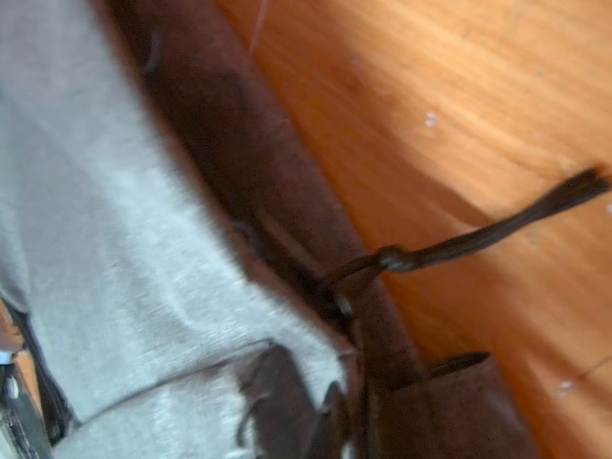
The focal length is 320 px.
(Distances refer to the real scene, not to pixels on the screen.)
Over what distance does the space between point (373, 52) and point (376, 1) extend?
0.66 inches

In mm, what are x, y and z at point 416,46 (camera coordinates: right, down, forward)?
(38, -59, 104)

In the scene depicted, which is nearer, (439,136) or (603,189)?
(603,189)

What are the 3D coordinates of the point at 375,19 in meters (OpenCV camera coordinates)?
(0.026, -0.072, 0.111)

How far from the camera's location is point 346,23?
0.390ft

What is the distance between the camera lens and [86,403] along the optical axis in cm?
18.1

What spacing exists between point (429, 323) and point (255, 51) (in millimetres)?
133

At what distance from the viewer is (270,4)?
0.140 meters

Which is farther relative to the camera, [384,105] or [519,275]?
[384,105]

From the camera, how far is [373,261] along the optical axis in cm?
11.7

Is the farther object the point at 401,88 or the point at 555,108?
the point at 401,88

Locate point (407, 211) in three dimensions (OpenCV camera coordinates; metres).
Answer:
(0.038, -0.007, 0.114)

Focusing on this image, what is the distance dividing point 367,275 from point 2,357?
0.409m

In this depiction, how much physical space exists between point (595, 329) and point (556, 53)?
0.249 ft

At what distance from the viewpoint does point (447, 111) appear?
0.100 metres

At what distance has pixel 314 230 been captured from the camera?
0.132 metres

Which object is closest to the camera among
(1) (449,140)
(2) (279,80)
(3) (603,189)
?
(3) (603,189)

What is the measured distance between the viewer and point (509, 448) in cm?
9.6

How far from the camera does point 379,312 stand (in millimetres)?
120

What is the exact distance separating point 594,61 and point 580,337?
7.4 cm

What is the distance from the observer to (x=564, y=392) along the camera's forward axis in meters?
0.090

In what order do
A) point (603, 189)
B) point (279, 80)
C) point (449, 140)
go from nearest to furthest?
point (603, 189), point (449, 140), point (279, 80)

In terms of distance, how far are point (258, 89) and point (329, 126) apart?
0.121ft
